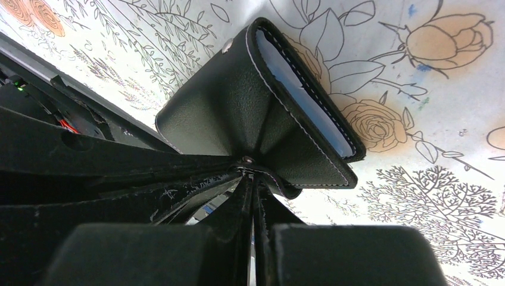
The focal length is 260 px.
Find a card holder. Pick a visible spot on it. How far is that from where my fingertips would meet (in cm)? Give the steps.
Where the fingertips would meet: at (253, 177), depth ~ 14.9 cm
Card holder: at (253, 109), depth ~ 10.8 cm
Forward = object depth - fingertip depth = 10.8 - 14.9 = -4.1 cm
Right of the fingertips ~ 0.0 cm
Down from the fingertips ~ -3.3 cm
Straight-line distance = sqrt(forward**2 + right**2 + down**2) = sqrt((-4.1)**2 + 0.0**2 + (-3.3)**2) = 5.3 cm
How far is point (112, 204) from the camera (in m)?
0.078
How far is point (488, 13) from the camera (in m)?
0.063
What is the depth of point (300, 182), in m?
0.128
